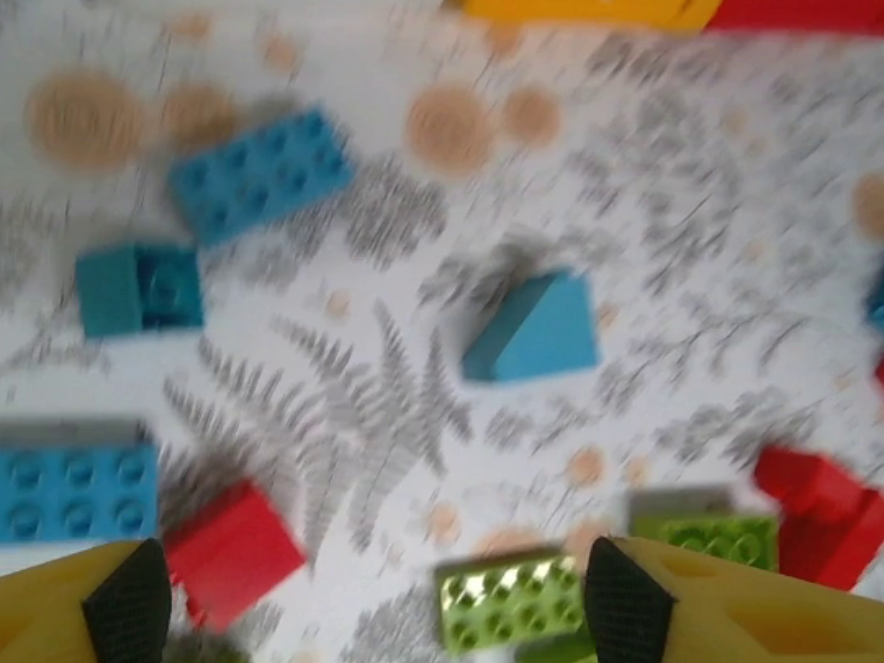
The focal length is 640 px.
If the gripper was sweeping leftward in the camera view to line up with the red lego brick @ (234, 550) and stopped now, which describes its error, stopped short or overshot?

stopped short

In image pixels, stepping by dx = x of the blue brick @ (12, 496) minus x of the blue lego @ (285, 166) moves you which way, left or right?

left

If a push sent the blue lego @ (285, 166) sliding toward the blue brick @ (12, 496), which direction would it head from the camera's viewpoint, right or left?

left

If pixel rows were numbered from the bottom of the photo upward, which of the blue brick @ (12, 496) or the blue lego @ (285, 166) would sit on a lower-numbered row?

the blue brick

